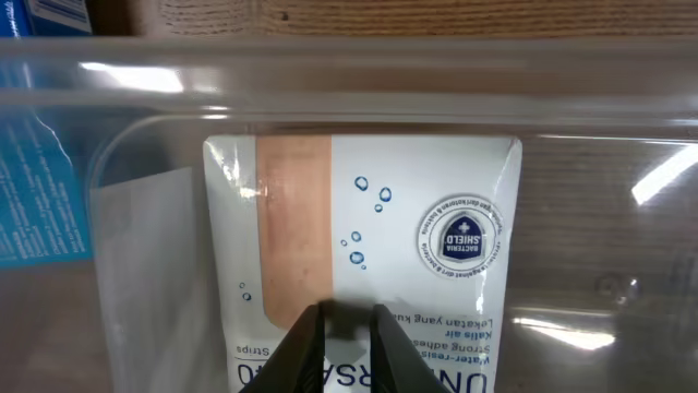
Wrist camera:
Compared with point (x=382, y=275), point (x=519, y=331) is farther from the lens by four centimetres.
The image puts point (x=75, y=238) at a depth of eleven centimetres.
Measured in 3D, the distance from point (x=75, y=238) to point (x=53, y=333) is eight centimetres.
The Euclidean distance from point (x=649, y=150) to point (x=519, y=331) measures eight centimetres.
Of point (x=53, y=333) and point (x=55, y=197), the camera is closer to point (x=55, y=197).
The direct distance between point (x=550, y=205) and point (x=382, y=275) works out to seven centimetres.
